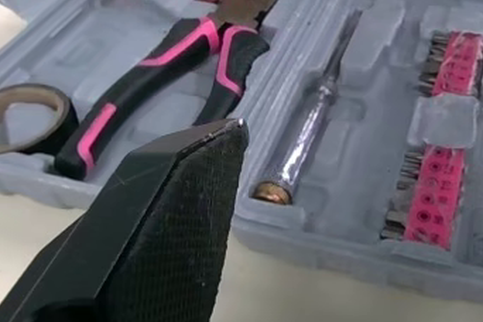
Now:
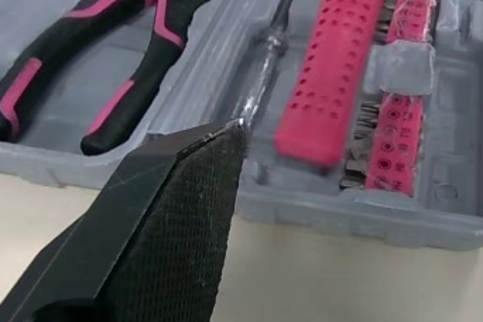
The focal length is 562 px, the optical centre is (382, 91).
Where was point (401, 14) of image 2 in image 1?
[448, 67]
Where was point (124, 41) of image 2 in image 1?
[190, 88]
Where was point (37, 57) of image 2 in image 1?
[112, 102]
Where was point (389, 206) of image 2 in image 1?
[426, 258]
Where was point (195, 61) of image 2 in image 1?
[251, 109]
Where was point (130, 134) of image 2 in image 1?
hidden
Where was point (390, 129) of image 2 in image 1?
[431, 181]
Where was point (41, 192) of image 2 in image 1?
hidden
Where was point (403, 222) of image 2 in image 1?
[438, 275]
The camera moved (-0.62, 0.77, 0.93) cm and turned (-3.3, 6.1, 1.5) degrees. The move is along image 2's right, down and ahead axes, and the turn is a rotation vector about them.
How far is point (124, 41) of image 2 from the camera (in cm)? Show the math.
In image 1: (190, 88)
Lens distortion: small
Without the rotation = (190, 88) rotated by (3.3, -6.1, -1.5) degrees = (120, 61)
Disparity in y = 61 - 41 = 20 px
Pixels from centre = 61 - 91 = -30 px
Depth = (focal length * move down - pixels from centre * move ahead) / disparity = (562 * 0.77 - (-30) * 0.93) / 20 = (432.74 - (-27.9)) / 20 = 460.64 / 20 = 23.0 cm
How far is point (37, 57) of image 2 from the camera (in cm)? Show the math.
In image 1: (112, 102)
Lens distortion: small
Without the rotation = (112, 102) rotated by (3.3, -6.1, -1.5) degrees = (34, 78)
Disparity in y = 78 - 57 = 21 px
Pixels from centre = 78 - 91 = -13 px
Depth = (focal length * move down - pixels from centre * move ahead) / disparity = (562 * 0.77 - (-13) * 0.93) / 21 = (432.74 - (-12.09)) / 21 = 444.83 / 21 = 21.2 cm
